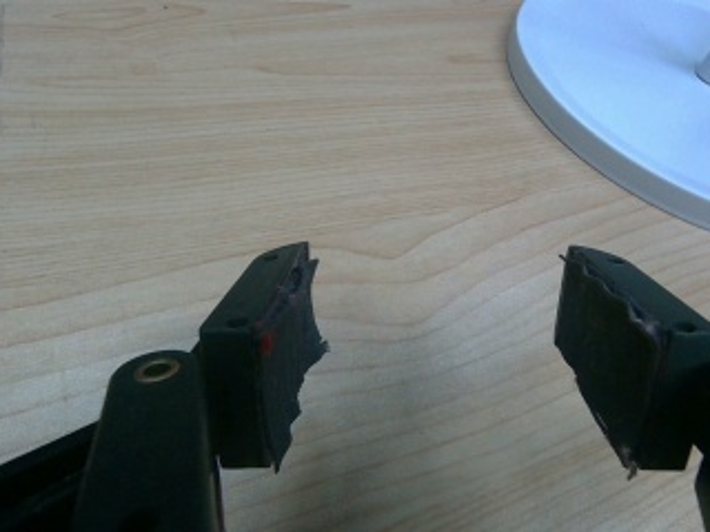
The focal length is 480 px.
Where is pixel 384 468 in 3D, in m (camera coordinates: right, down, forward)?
(0.008, 0.051, 0.120)

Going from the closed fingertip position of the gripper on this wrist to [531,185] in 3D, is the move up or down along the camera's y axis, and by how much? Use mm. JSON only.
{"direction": "up", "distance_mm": 40}

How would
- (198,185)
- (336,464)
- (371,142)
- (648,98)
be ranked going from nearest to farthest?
(336,464)
(198,185)
(371,142)
(648,98)

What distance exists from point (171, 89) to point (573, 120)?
0.540 feet

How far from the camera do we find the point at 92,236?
15.4cm

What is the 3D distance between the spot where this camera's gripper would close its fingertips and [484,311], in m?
0.04

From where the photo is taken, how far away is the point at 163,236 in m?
0.16

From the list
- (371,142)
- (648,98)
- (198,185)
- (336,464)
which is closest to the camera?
(336,464)

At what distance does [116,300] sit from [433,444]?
0.10m

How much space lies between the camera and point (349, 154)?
0.19m

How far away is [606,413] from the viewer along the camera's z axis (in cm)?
8.0

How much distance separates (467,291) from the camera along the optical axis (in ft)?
0.50

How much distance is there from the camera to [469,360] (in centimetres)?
13.9

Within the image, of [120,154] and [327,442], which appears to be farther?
[120,154]

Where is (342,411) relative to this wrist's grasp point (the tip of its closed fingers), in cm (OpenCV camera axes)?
(-2.2, 3.1, 1.6)

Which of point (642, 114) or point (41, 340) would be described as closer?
point (41, 340)

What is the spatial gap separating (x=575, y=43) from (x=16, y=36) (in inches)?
9.86

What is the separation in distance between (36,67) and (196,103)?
0.06m

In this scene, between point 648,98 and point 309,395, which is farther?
point 648,98

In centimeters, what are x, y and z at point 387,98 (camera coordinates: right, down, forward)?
(1.4, -7.3, 20.8)

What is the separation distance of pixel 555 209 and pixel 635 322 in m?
0.12

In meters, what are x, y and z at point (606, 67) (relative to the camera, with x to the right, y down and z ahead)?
(0.121, -0.096, 0.222)

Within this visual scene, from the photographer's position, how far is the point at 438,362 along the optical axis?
13.8 cm

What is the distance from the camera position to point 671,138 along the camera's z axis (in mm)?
194

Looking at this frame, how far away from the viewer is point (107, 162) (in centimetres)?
17.2

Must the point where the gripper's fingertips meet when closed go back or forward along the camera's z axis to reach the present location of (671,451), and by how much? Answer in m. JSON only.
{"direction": "back", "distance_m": 0.042}

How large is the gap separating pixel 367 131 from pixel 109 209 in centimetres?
9.7
